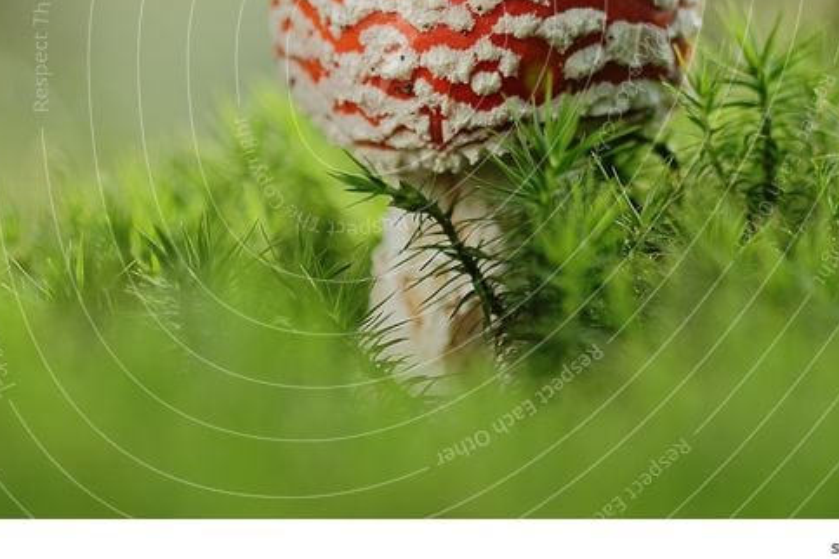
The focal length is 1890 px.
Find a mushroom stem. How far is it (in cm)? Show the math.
Position in the image: (435, 276)
Endpoints: (422, 375), (449, 176)
Apparent size = sqrt((449 - 422)^2 + (375 - 176)^2) = 201 px
Real size ≈ 2.5 cm
Depth = focal length * real size / apparent size = 1890 * 2.5 / 201 = 23.5 cm
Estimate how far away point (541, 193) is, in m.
0.215
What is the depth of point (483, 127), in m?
0.217
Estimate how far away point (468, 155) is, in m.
0.221
